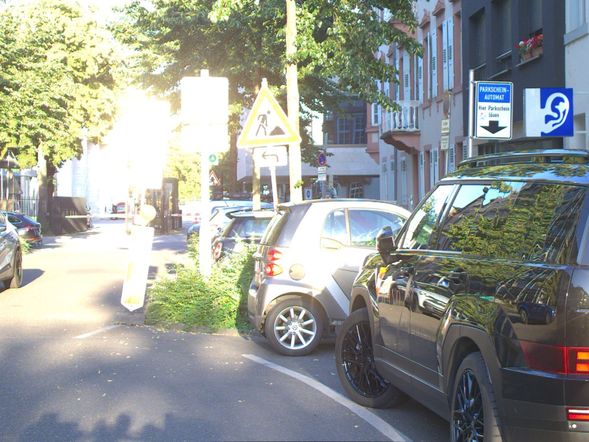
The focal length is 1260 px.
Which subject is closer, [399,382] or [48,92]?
[399,382]

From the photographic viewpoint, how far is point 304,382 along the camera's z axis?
34.5 feet

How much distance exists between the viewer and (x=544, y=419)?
5.58 m

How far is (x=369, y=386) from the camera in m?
9.11

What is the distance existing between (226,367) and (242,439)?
3.67 m

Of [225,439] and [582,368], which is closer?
[582,368]

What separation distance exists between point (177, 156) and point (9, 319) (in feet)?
10.5

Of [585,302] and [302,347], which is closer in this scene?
[585,302]

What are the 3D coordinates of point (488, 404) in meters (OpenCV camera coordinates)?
(0.95, 0.89, 6.19)

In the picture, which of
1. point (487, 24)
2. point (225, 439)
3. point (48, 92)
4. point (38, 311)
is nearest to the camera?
point (225, 439)

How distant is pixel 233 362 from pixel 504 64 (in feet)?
57.5

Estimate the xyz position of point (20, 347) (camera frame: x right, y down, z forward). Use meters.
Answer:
(-2.93, 1.34, 13.46)

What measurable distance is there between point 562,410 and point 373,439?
2617mm

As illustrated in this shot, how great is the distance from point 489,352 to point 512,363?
28.3 inches

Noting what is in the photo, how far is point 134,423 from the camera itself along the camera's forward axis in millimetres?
8685

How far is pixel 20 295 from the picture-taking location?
72.1ft

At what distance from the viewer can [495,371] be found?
6.27 metres

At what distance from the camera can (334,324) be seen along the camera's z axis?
12310 mm

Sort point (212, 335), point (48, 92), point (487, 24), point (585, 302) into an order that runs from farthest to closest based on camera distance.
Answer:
point (48, 92)
point (487, 24)
point (212, 335)
point (585, 302)

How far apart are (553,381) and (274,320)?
22.6ft

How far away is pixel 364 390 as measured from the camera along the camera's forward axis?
30.1ft

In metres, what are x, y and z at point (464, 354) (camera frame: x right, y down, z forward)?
(0.91, 0.71, 6.72)

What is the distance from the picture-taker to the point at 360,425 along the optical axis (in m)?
8.54
